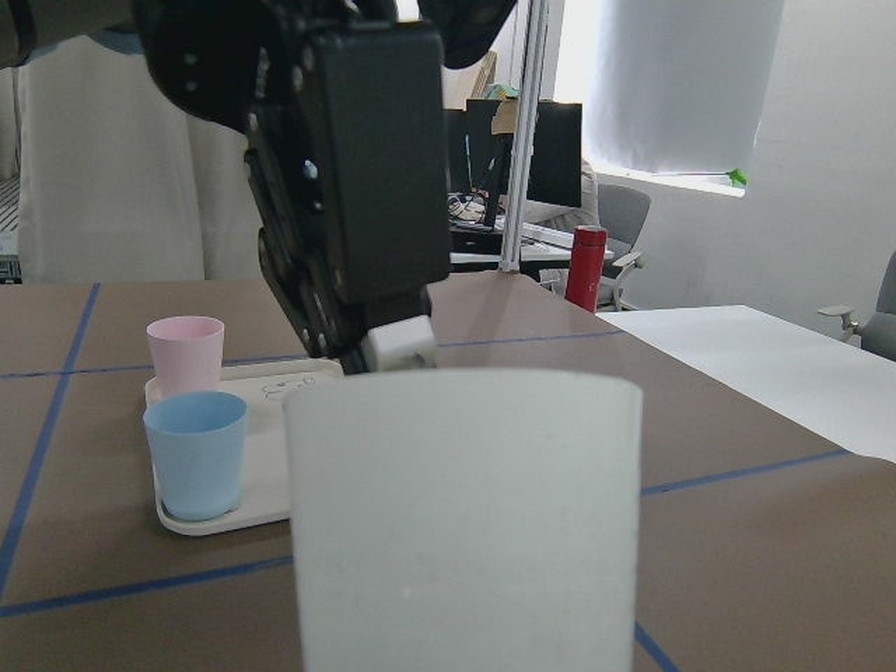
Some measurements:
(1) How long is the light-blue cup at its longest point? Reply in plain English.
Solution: around 0.101 m
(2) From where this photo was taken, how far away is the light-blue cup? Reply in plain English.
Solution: Depth: 0.472 m.
